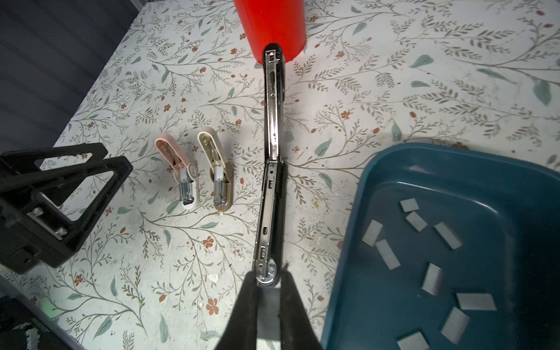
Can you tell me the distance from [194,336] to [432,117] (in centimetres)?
39.8

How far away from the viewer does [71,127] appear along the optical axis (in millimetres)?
473

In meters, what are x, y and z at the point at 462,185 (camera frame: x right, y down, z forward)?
(0.201, 0.015, 0.204)

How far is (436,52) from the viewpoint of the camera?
28.5cm

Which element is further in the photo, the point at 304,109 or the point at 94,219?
the point at 304,109

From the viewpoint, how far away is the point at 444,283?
19.5cm

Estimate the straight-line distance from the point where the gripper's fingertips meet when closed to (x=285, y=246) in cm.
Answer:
16.2

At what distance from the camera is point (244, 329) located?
0.061 m

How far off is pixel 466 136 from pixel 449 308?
0.600 ft

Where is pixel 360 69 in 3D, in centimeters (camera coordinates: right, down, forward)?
(14.5, -15.0, 31.1)

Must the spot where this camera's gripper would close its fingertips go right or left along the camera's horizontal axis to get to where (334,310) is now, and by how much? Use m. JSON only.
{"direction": "right", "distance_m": 0.055}

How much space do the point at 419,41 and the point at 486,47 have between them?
7.9 cm

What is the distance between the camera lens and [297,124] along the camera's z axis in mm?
307

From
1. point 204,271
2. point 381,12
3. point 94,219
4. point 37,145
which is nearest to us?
point 94,219

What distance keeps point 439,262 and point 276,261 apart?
6.66 inches

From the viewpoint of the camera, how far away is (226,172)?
0.286 meters

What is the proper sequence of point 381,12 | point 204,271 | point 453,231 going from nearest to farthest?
point 453,231 → point 204,271 → point 381,12

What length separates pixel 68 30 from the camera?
49.4 centimetres

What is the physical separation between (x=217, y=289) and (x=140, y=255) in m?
0.142

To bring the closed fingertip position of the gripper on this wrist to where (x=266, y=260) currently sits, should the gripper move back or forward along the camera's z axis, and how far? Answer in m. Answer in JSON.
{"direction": "forward", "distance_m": 0.125}

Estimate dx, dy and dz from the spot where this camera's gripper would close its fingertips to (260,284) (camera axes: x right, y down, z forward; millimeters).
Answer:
(-9, 73, 131)

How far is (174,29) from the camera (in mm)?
499

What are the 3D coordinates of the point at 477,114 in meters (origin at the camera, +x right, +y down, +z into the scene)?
(0.258, -0.065, 0.242)

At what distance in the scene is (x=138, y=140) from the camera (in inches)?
15.46

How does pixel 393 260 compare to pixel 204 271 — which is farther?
pixel 204 271

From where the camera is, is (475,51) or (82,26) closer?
(475,51)

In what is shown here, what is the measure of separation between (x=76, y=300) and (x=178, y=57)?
46.7 cm
